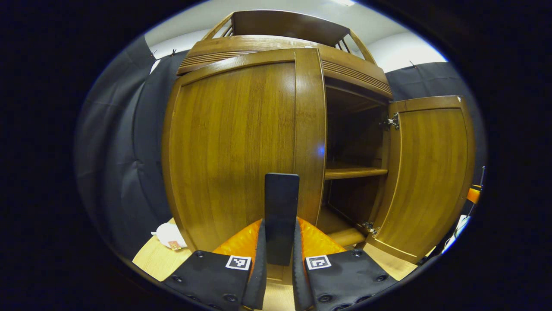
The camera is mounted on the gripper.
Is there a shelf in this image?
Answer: Yes
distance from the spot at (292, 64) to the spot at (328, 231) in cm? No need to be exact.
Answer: 55 centimeters
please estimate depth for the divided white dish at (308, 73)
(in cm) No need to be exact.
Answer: Not found
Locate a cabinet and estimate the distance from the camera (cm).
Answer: (276, 129), 15 centimeters
